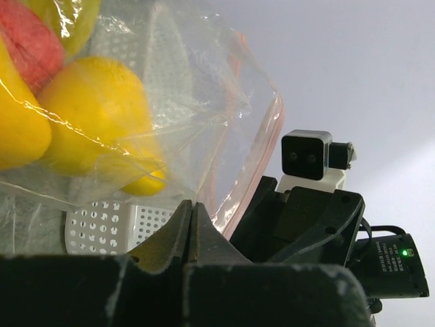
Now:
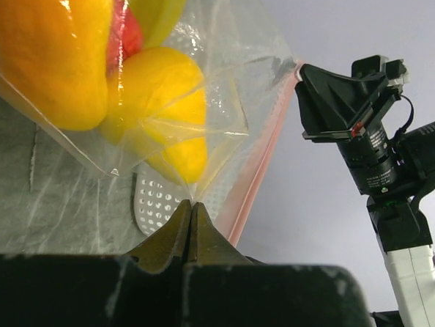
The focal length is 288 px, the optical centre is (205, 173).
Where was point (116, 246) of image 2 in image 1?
hidden
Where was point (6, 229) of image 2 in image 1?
out of view
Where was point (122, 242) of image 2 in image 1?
hidden
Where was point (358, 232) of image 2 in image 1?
hidden
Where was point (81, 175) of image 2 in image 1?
out of view
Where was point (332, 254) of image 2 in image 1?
hidden
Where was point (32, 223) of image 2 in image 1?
out of view
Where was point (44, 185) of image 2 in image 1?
out of view
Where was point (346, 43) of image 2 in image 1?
[293, 53]
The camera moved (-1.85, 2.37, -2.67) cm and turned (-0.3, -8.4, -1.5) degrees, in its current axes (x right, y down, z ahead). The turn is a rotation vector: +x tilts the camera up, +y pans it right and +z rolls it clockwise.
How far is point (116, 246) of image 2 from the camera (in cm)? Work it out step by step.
Same point in image 1: hidden, so can't triangulate
Depth ~ 32.3 cm
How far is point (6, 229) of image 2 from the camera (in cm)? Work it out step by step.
Same point in image 1: out of view, so can't triangulate
Depth ~ 19.2 cm
